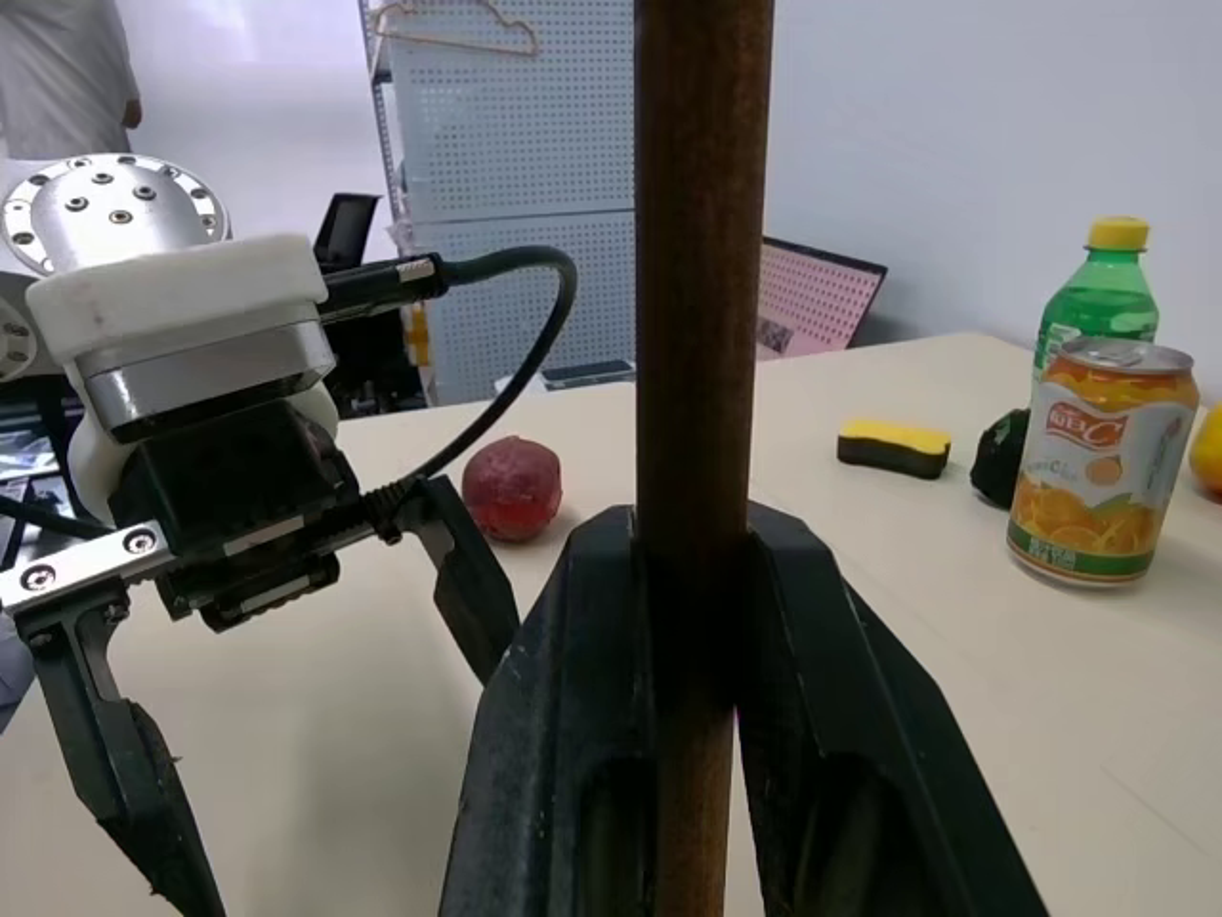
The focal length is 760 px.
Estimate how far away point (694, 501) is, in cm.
7.8
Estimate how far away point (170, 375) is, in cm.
13.6
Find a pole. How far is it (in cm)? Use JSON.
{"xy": [701, 48], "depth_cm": 6.5}
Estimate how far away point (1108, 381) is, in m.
0.339
